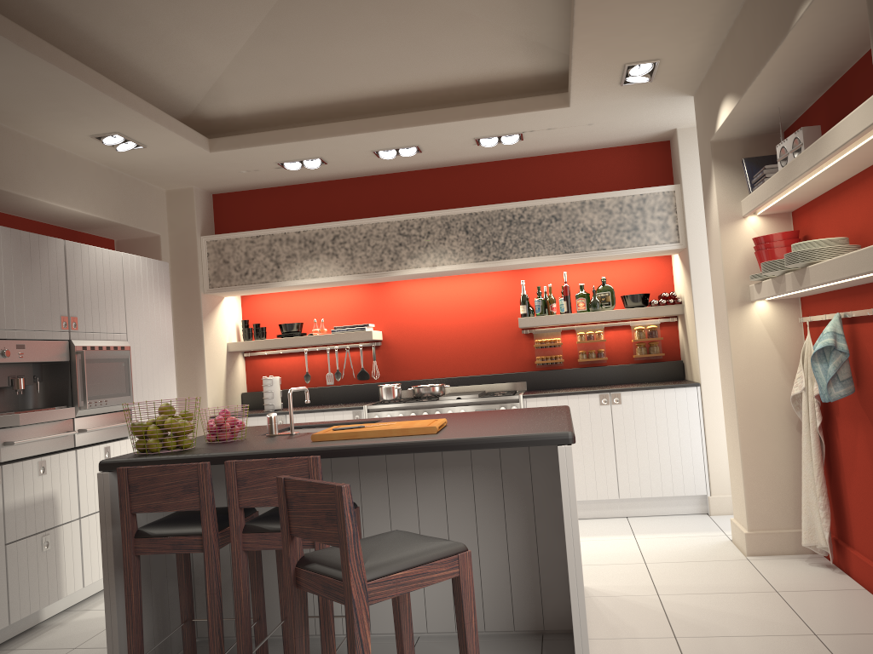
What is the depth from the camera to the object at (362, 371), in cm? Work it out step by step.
Edges: (359, 345), (368, 379)
Real size parallel to the image plane ≈ 33.0 cm
Apparent size = √((368 − 359)² + (379 − 345)²) = 35 px
Focal length ≈ 760 px
Distance = focal length × real size / apparent size = 760 × 33.0 / 35 = 716.6 cm
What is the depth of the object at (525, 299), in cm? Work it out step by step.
Edges: (521, 280), (527, 316)
Real size parallel to the image plane ≈ 32.1 cm
Apparent size = √((527 − 521)² + (316 − 280)²) = 36 px
Distance = focal length × real size / apparent size = 760 × 32.1 / 36 = 677.7 cm
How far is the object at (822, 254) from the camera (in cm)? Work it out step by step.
Edges: (784, 258), (859, 249)
Real size parallel to the image plane ≈ 37.0 cm
Apparent size = √((859 − 784)² + (258 − 249)²) = 76 px
Distance = focal length × real size / apparent size = 760 × 37.0 / 76 = 370.0 cm
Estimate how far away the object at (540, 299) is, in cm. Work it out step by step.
Edges: (540, 286), (540, 315)
Real size parallel to the image plane ≈ 25.1 cm
Apparent size = 315 − 286 = 29 px
Distance = focal length × real size / apparent size = 760 × 25.1 / 29 = 657.8 cm
